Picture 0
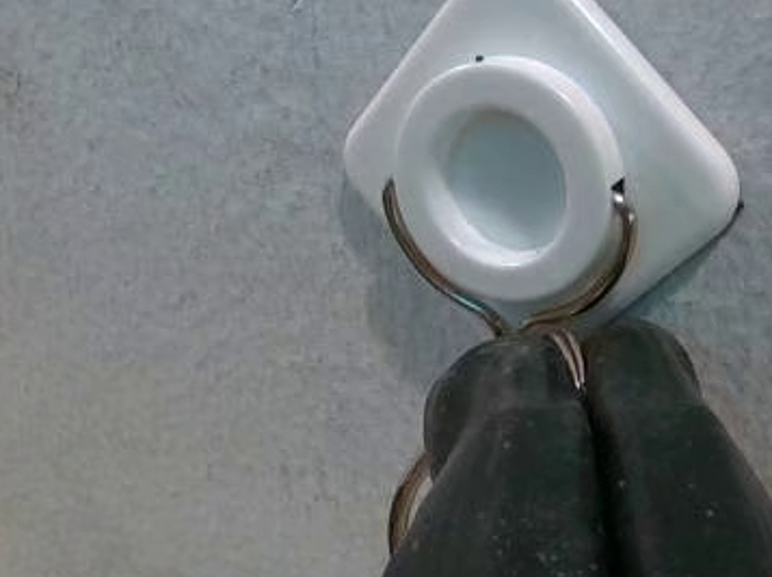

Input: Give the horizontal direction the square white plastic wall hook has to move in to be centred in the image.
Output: left
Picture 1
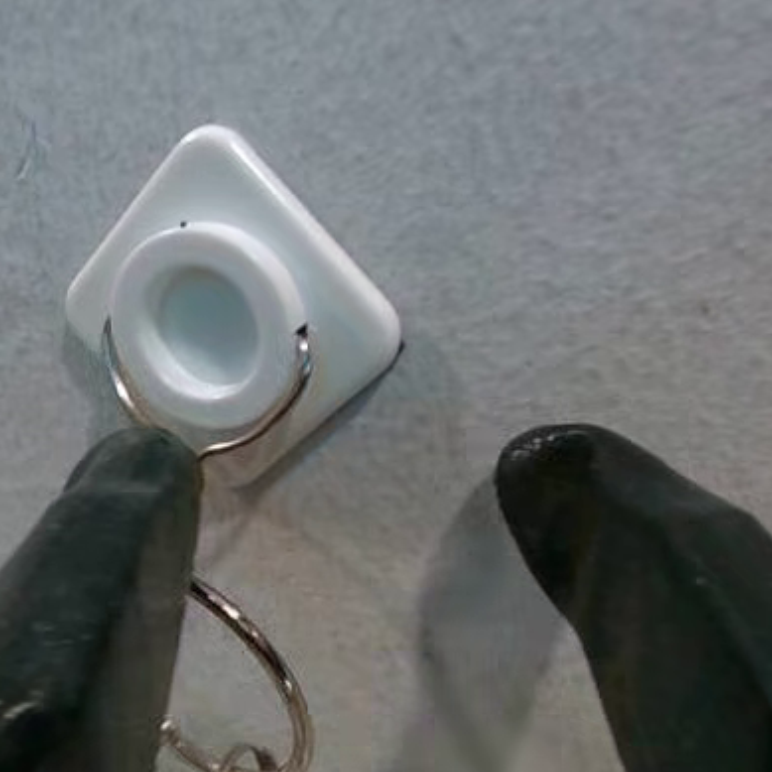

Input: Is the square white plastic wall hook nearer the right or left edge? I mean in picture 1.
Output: left
